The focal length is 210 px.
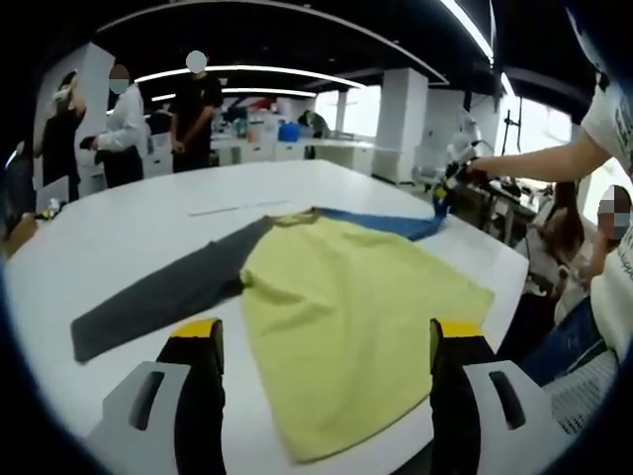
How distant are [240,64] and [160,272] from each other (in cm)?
531.5

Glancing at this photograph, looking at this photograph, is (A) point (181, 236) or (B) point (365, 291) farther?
(A) point (181, 236)

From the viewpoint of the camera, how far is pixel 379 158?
4169mm

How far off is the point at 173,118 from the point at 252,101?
4920 mm

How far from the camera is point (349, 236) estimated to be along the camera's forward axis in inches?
16.18

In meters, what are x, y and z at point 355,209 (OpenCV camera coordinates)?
(0.082, -0.065, 0.559)

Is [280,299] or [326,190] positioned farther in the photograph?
[326,190]

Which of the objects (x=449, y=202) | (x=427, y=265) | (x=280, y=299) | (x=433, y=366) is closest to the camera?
(x=433, y=366)

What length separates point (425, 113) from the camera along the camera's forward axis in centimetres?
389.5

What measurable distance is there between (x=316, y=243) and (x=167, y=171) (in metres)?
2.299

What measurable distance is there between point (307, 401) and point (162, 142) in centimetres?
253.6

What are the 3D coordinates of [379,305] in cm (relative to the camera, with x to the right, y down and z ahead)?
(7.0, 9.3, 25.6)

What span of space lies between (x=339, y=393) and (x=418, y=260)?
0.896 feet

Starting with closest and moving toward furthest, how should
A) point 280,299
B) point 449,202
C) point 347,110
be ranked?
1. point 280,299
2. point 449,202
3. point 347,110

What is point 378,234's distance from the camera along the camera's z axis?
1.371 ft

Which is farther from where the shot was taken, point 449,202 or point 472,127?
point 472,127

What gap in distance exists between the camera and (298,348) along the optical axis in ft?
0.631

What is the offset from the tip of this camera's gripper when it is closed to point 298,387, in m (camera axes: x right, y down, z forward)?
(-0.022, 0.089, 0.028)

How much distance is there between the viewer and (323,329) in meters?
0.218

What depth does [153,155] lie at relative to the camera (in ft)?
5.215

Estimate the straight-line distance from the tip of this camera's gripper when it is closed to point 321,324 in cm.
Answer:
11.2

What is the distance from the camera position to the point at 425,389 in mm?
148

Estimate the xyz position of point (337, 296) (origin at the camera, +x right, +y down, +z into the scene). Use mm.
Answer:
(16, 81, 264)

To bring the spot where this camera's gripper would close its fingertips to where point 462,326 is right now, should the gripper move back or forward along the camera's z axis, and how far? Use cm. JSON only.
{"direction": "back", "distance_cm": 4.3}

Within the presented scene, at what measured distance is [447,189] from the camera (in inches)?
19.10

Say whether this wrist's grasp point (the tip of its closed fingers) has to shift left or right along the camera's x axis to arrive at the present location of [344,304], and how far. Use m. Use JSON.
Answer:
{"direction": "right", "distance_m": 0.027}

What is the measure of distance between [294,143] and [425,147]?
10.477 feet
